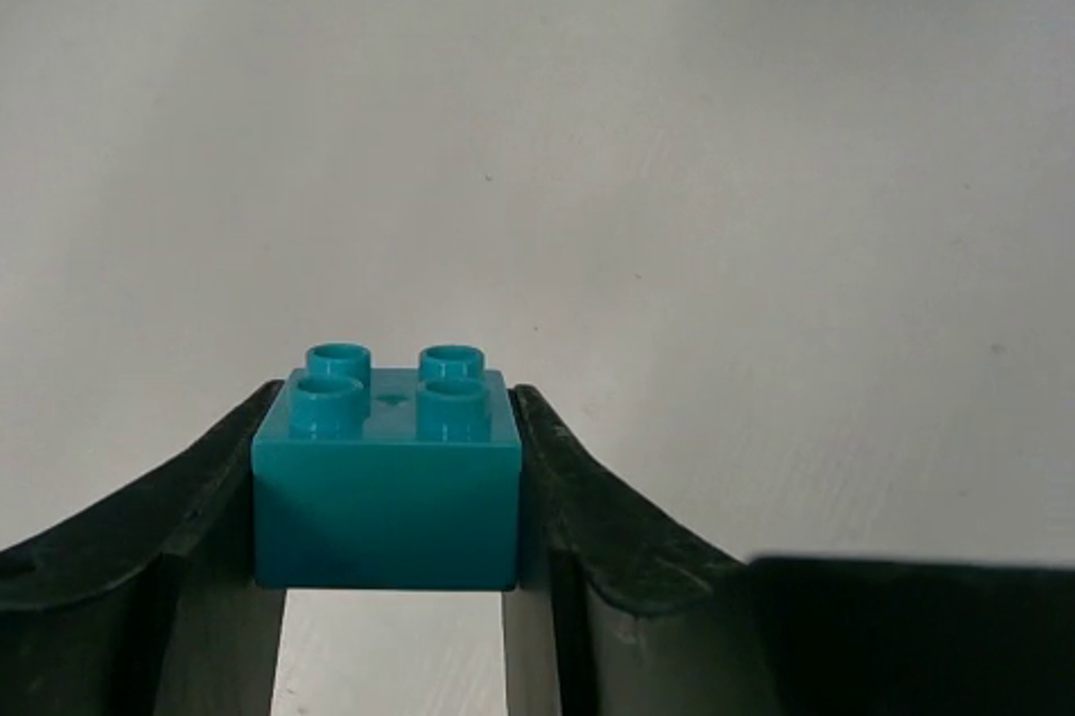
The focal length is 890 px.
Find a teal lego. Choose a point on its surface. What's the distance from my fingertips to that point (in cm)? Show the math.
Where the fingertips would meet: pixel (392, 405), depth ≈ 14.9 cm
Teal lego: pixel (385, 470), depth ≈ 10.4 cm
Ahead = object depth - fingertip depth = 10.4 - 14.9 = -4.5 cm
Right of the fingertips ≈ 0.1 cm
Down from the fingertips ≈ 0.3 cm
Straight-line distance = √(ahead² + right² + down²) = √((-4.5)² + 0.1² + 0.3²) = 4.5 cm
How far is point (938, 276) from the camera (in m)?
0.324
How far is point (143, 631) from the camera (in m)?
0.066
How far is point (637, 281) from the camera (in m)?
0.331
